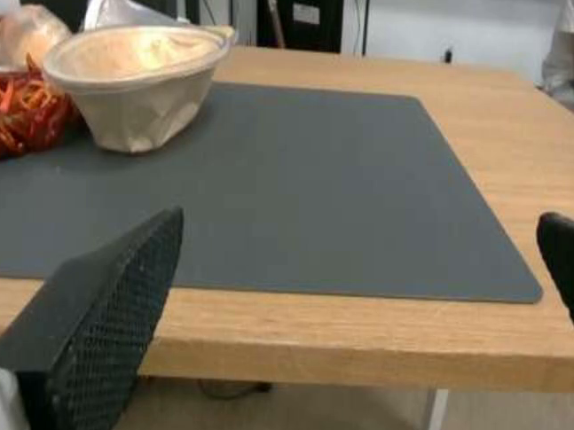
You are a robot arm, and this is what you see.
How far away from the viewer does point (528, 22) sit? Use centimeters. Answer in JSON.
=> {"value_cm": 281.4}
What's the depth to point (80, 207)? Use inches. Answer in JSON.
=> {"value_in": 13.7}
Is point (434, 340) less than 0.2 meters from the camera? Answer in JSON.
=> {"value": false}
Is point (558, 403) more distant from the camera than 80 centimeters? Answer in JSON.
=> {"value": true}
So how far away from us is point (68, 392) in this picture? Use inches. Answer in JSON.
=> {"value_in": 2.8}
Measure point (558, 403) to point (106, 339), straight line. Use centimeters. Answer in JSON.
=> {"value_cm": 144.5}
